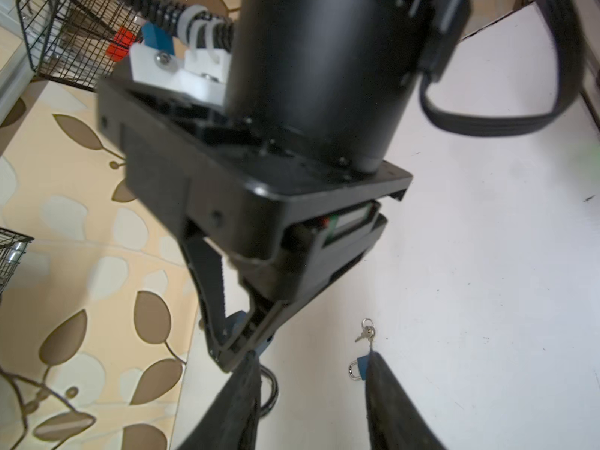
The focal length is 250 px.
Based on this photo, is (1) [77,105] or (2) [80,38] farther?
(1) [77,105]

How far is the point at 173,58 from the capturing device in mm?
121

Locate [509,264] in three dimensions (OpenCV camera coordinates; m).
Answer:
(0.226, 0.039, 0.256)

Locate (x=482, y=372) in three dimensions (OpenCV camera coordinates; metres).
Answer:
(0.186, 0.140, 0.243)

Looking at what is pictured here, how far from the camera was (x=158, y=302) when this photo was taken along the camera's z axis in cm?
58.3

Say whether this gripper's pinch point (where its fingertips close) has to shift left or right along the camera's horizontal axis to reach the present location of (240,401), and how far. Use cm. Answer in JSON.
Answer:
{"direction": "left", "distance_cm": 2.2}

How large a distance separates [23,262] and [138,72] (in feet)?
1.699

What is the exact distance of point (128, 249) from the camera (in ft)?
1.840

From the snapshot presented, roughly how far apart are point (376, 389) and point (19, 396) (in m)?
0.597

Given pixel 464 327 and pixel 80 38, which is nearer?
pixel 464 327

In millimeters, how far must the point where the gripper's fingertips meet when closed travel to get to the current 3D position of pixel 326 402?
302

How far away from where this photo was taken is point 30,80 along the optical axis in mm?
485

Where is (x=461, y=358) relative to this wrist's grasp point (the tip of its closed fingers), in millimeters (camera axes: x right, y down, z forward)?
(168, 83, 164)

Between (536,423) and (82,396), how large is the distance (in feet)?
2.134

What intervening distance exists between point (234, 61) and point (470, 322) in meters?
0.315

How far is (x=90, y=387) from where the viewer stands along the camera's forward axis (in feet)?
1.546

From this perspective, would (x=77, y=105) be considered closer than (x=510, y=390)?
No

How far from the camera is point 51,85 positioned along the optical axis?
518 millimetres

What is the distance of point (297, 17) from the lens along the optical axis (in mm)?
53

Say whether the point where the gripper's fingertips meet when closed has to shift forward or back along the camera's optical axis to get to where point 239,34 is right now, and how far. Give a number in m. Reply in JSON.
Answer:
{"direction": "back", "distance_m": 0.031}

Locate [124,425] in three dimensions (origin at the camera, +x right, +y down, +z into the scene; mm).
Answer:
(-329, 355, 494)

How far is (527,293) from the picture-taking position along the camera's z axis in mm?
239

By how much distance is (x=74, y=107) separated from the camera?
0.538 meters

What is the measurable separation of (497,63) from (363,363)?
16.66 inches

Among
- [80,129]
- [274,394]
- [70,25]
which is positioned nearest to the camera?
[274,394]

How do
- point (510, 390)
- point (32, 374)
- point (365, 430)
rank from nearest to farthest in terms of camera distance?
point (510, 390), point (365, 430), point (32, 374)

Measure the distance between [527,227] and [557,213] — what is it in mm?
29
